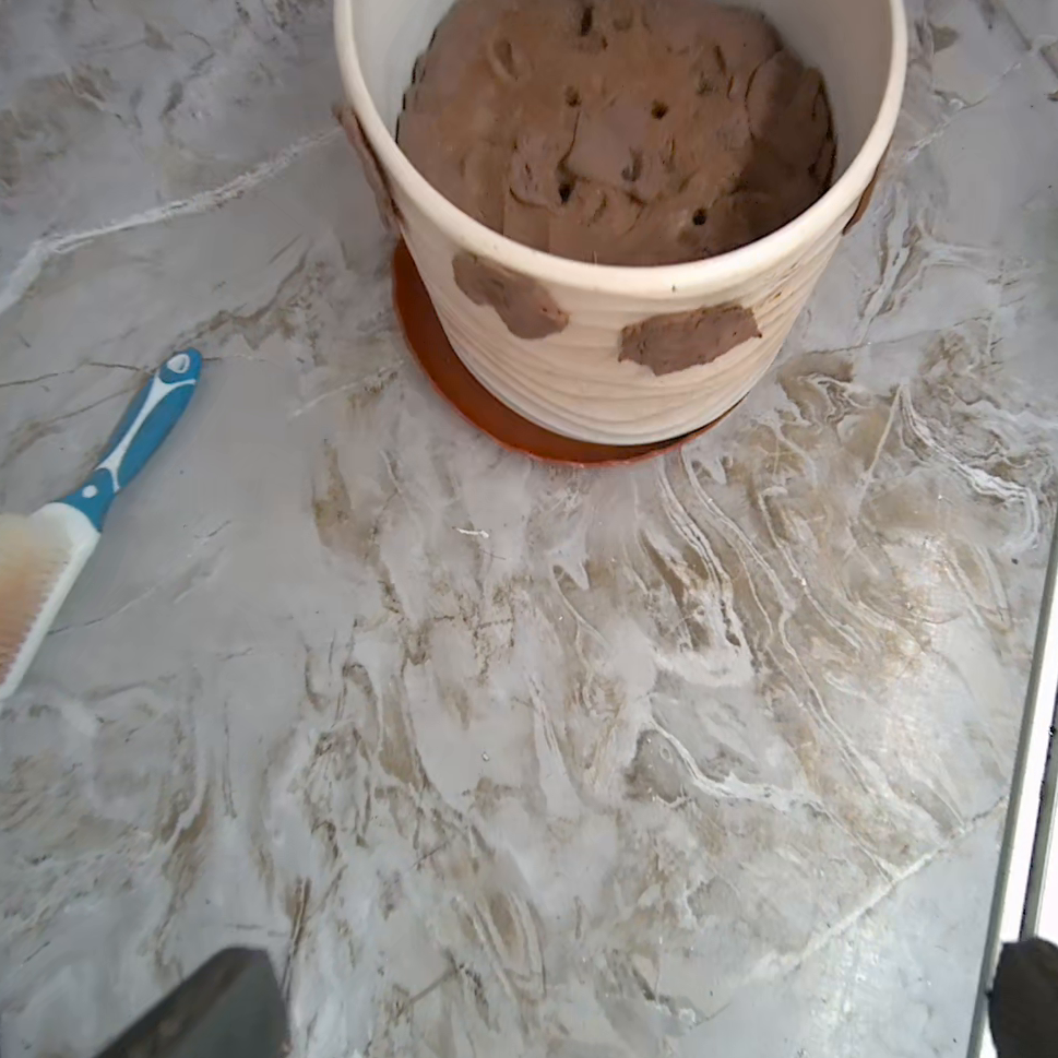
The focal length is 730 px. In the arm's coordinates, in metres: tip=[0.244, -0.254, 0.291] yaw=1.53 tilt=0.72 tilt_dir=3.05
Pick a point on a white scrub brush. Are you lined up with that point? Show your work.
White scrub brush: at (57, 555)
Spot straight below the gripper: (615, 824)
Error right in the image ≈ -0.273 m
Error up in the image ≈ 0.121 m
Image right, in the arm's axes = (cos(yaw), sin(yaw)) = (cos(1.53), sin(1.53)) = (0.041, 0.999)
Image up, in the arm's axes = (-sin(yaw), cos(yaw)) = (-0.999, 0.041)
Move = error right × image right + error up × image up = -0.273 × (0.041, 0.999) + 0.121 × (-0.999, 0.041) = (-0.132, -0.268) m
Goal = tip + move = (0.244, -0.254) + (-0.132, -0.268) = (0.112, -0.522) m
Distance to move = √((-0.132)² + (-0.268)²) = 0.299 m
Lined up (within 0.02 m)? 0.299 ≥ 0.02, so no
